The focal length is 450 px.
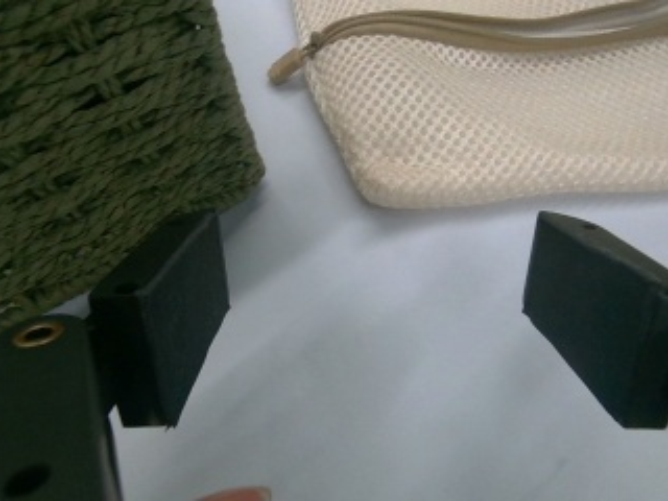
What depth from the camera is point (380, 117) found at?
154 millimetres

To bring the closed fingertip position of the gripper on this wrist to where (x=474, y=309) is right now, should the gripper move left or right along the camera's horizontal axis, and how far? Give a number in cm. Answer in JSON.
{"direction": "right", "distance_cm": 3.5}

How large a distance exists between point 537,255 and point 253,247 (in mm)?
88

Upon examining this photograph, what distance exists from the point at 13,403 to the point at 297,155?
0.412 feet

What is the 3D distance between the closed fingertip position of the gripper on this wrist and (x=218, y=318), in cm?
3.9

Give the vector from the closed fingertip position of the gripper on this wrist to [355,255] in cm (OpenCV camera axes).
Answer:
(-0.1, 0.6, 4.0)

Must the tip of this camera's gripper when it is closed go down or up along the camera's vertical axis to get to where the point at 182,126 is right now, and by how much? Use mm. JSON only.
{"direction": "up", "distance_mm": 28}

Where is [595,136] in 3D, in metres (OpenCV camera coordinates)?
(0.093, -0.040, 0.157)

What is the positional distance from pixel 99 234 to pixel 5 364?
0.226 feet

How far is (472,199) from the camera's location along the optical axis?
0.149 metres

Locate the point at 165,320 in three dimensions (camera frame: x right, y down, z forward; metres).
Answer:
(-0.028, 0.012, 0.076)

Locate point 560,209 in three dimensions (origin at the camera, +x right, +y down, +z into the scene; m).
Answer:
(0.078, -0.014, 0.154)

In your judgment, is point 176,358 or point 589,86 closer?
point 176,358

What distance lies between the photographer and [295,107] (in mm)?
180

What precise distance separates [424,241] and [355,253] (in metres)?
0.023

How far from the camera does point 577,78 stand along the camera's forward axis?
0.576ft

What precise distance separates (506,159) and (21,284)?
0.490 feet

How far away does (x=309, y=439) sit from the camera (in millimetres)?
121

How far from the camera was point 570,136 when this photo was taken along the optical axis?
156 mm

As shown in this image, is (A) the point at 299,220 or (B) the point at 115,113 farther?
(A) the point at 299,220

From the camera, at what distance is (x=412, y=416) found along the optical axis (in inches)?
4.83

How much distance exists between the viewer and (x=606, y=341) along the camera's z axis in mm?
80

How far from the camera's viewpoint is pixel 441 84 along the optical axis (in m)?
0.160

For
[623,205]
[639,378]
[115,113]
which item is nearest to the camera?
[639,378]

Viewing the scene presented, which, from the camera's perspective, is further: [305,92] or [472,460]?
[305,92]

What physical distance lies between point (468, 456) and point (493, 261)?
0.060 metres

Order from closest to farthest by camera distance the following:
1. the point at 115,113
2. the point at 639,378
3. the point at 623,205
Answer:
the point at 639,378 → the point at 115,113 → the point at 623,205
